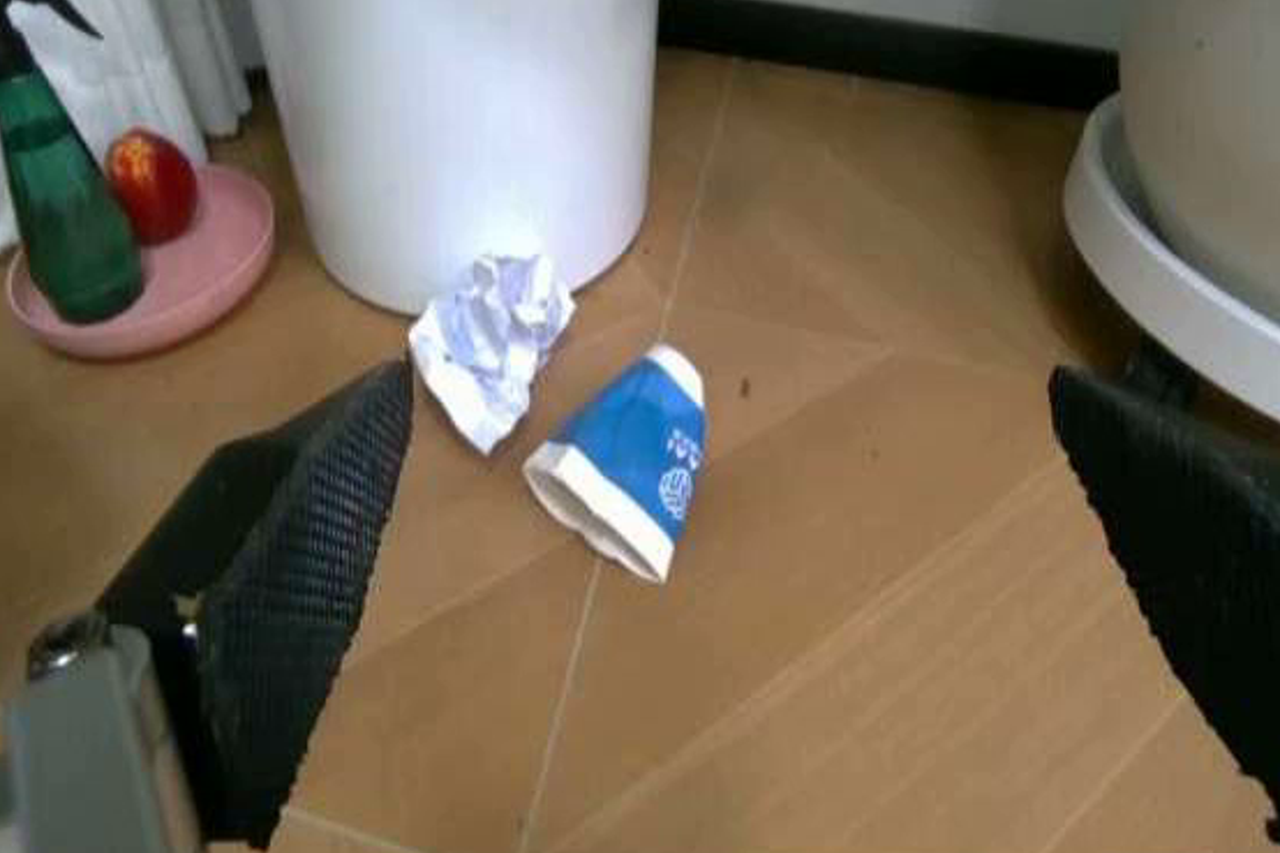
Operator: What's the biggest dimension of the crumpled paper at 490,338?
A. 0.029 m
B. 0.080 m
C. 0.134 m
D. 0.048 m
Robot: C
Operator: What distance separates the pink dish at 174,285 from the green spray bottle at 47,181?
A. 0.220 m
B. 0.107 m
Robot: B
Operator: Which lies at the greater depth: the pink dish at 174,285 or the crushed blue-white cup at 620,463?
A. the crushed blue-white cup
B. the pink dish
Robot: B
